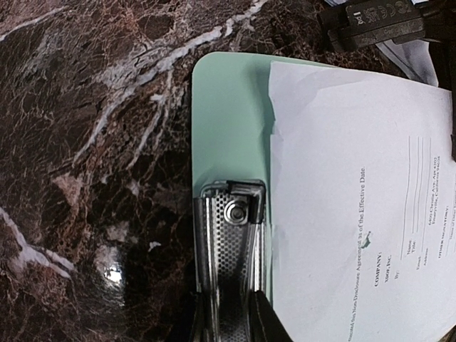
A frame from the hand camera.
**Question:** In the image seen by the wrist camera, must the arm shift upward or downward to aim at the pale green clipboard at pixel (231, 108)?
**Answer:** up

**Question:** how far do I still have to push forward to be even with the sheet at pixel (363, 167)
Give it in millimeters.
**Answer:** 35

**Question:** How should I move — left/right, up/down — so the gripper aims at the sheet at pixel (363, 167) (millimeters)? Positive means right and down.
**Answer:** (+66, -46)

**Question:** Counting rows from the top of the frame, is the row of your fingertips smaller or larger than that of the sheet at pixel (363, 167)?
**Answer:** larger

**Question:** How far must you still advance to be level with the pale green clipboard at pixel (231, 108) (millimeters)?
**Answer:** 42

